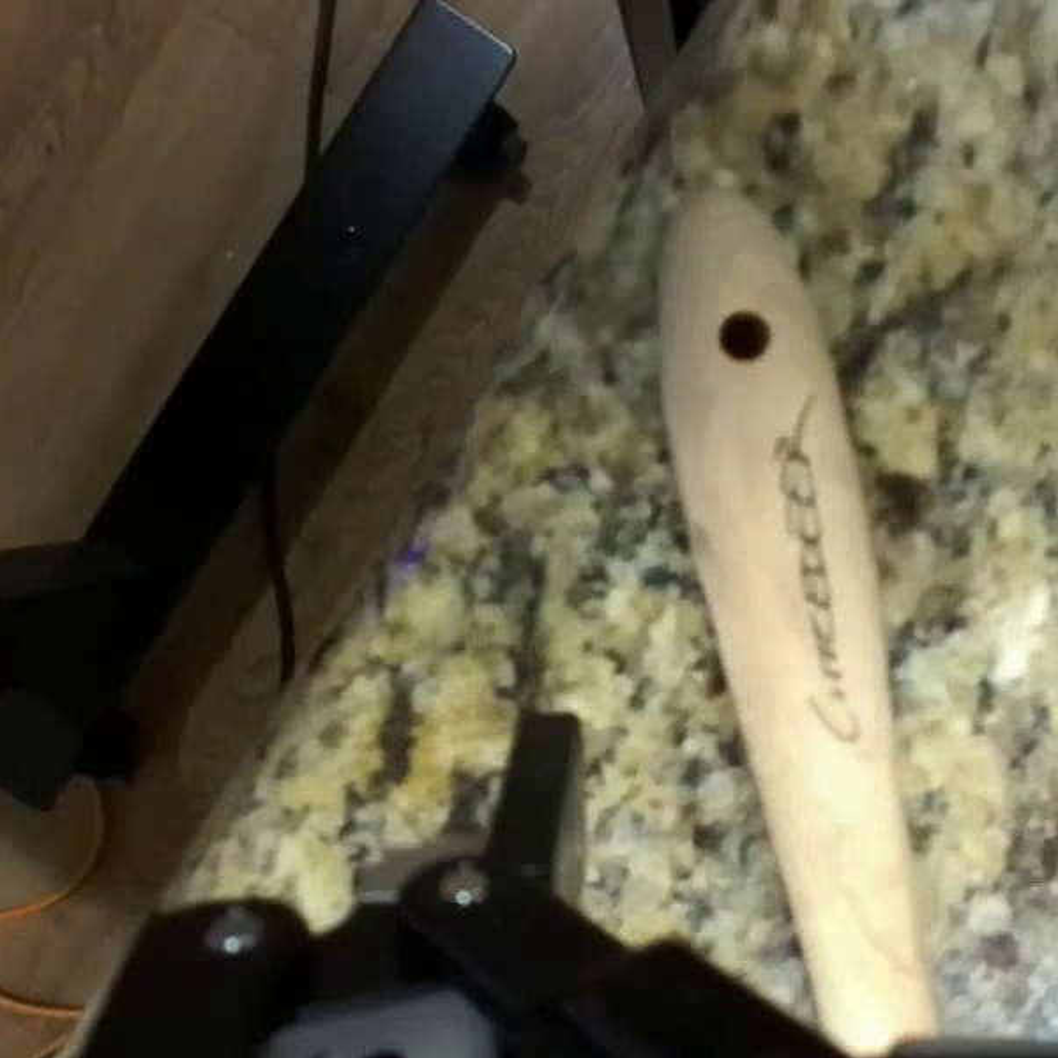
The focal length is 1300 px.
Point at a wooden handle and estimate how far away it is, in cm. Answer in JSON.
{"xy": [749, 391], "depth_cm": 15.8}
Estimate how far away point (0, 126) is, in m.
0.947
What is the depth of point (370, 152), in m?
0.879
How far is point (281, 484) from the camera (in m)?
1.027
